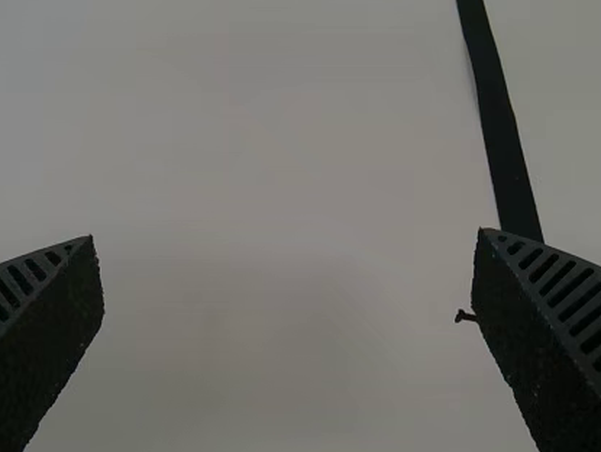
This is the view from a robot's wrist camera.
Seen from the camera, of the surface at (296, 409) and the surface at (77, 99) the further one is the surface at (77, 99).
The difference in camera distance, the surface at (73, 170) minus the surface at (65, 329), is 0.283 metres.
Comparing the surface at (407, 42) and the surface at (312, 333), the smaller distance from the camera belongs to the surface at (312, 333).
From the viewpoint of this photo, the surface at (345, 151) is 0.388 metres away.
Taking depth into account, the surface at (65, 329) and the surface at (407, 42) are 0.419 metres apart.
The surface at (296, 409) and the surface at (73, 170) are 0.227 metres apart.
